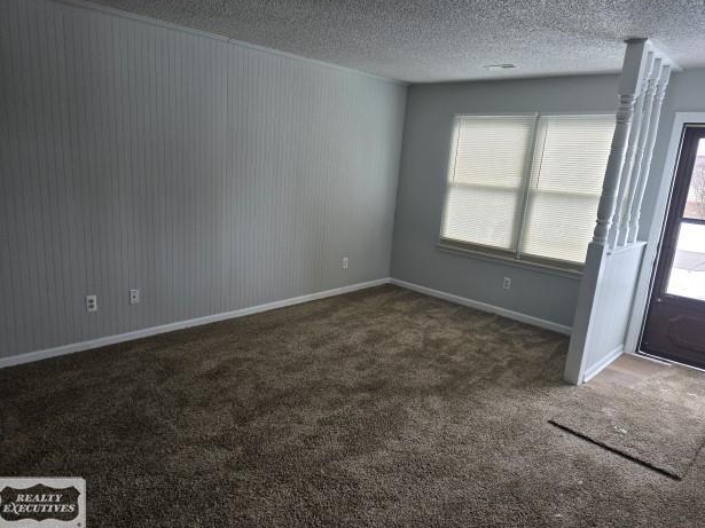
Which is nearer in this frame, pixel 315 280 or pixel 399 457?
pixel 399 457

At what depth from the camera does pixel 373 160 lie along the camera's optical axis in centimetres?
517

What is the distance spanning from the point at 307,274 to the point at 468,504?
9.98 feet

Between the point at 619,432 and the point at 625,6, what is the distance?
2362mm

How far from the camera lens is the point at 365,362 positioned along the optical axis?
3461 mm

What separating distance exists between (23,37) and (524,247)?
426cm

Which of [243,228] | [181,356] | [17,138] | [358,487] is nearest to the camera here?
[358,487]

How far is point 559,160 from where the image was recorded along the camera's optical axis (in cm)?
424

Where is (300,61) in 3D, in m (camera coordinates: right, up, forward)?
(-0.47, 1.84, 4.19)

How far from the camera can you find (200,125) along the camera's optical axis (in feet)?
12.0

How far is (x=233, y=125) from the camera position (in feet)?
12.7

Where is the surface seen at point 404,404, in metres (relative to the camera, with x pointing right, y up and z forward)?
(0.32, -0.88, 2.90)

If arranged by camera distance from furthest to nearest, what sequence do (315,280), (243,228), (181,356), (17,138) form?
(315,280)
(243,228)
(181,356)
(17,138)

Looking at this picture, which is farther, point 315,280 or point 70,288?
point 315,280

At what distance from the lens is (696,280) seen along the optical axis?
373 centimetres

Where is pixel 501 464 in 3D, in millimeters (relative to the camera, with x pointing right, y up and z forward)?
(768, -1033, 2385)

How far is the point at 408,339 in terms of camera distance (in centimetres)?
397

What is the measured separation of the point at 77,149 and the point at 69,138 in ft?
0.27

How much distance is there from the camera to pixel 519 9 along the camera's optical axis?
248 cm

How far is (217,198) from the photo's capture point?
3881 millimetres

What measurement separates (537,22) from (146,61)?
261cm

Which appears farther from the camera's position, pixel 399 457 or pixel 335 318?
pixel 335 318

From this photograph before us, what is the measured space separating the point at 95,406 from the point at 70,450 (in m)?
0.43
